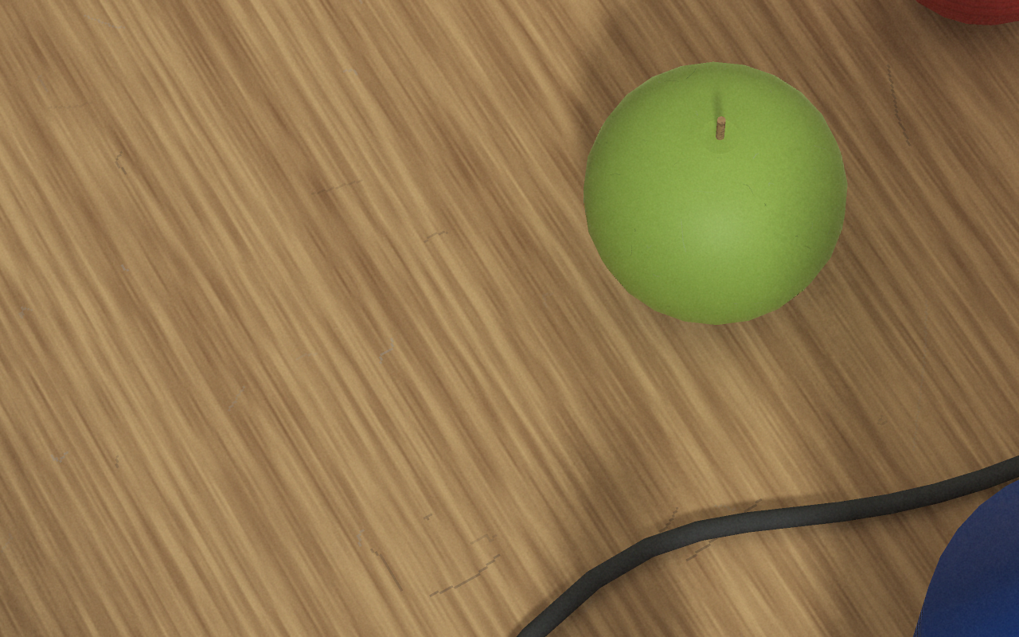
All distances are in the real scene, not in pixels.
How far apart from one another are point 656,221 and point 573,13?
0.416 ft

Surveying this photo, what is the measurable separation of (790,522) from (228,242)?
200mm

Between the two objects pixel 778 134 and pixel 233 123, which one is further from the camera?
pixel 233 123

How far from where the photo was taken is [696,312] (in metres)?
0.927

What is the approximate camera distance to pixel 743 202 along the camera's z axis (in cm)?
90.4

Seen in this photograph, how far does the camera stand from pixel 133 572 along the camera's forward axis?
93.4 centimetres

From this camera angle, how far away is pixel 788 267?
91.6 centimetres

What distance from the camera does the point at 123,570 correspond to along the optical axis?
3.065 feet

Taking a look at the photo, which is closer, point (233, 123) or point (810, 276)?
point (810, 276)

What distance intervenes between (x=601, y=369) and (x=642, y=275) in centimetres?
4.8

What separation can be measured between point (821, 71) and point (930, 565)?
0.172m

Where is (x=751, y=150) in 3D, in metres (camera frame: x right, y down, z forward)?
(0.071, -0.049, 0.907)

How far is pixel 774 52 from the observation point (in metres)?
1.004

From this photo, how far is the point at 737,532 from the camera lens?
931 mm

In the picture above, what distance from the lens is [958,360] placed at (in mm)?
958

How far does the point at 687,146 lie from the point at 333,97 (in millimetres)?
144

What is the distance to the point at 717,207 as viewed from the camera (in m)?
0.904

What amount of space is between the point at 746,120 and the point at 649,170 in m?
0.032

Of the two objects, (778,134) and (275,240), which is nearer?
(778,134)

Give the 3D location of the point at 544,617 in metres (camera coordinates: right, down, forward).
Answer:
(0.010, 0.089, 0.919)

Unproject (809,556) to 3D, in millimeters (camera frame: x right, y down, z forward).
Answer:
(91, 72, 932)
